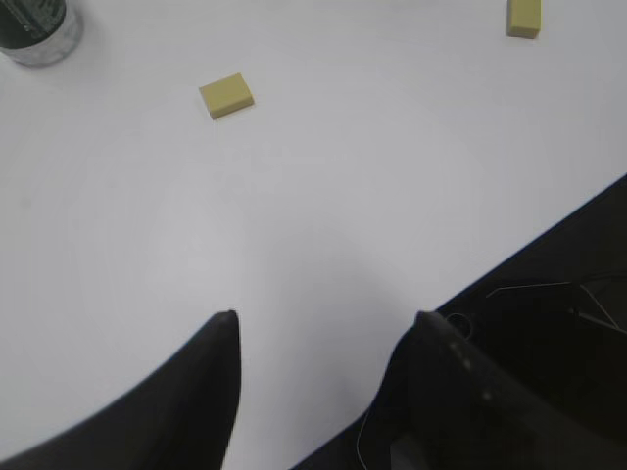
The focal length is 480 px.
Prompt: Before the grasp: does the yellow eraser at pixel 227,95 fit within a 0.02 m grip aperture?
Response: no

